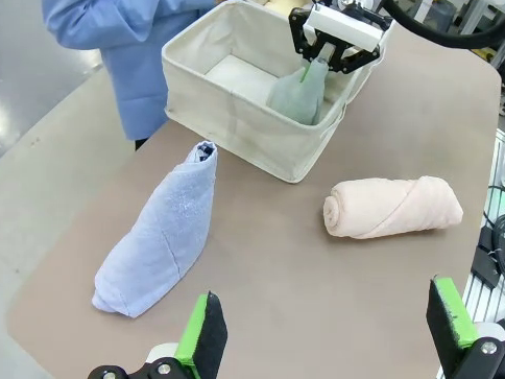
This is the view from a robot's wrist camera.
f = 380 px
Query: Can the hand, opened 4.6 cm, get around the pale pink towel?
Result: no
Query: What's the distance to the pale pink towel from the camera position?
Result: approx. 54.1 cm
